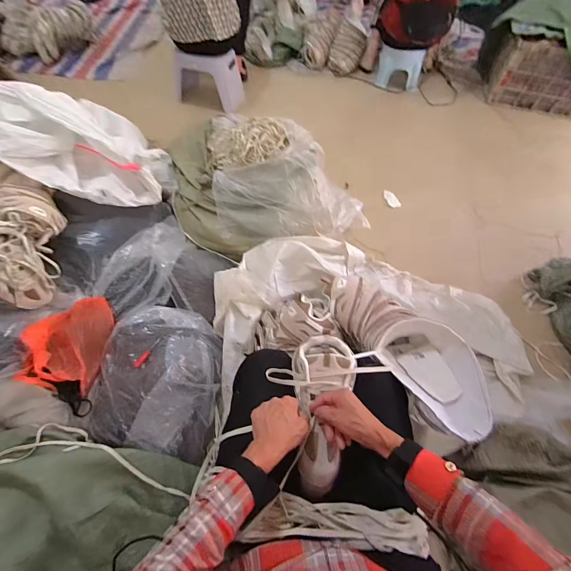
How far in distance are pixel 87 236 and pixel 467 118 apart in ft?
6.59

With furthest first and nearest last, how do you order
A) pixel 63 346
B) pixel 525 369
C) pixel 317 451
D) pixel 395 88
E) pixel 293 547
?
pixel 395 88 > pixel 525 369 > pixel 63 346 > pixel 317 451 > pixel 293 547

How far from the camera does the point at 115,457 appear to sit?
62.6 centimetres

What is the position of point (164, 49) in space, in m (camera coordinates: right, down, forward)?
(-0.797, -1.557, 2.030)

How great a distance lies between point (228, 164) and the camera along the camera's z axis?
117.7cm

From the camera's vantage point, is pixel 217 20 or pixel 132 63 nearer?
pixel 217 20

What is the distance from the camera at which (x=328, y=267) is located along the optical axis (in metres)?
0.99

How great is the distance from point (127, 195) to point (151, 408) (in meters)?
0.71

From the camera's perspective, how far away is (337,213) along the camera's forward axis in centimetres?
122.1

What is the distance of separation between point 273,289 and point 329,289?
0.948ft

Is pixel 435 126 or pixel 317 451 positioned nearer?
pixel 317 451

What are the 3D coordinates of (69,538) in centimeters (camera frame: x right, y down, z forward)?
(-40.1, 46.9, 57.2)

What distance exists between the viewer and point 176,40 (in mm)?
1492

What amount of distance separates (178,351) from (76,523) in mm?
372

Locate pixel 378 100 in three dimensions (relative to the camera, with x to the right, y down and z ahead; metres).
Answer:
(0.610, -1.208, 2.012)

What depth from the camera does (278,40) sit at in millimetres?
2005

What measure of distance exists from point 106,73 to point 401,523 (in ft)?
8.41

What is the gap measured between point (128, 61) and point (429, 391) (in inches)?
98.30

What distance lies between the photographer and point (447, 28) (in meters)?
1.61

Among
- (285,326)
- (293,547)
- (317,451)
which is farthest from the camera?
(285,326)

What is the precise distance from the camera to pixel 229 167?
116.9 centimetres

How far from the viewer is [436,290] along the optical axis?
42.15 inches
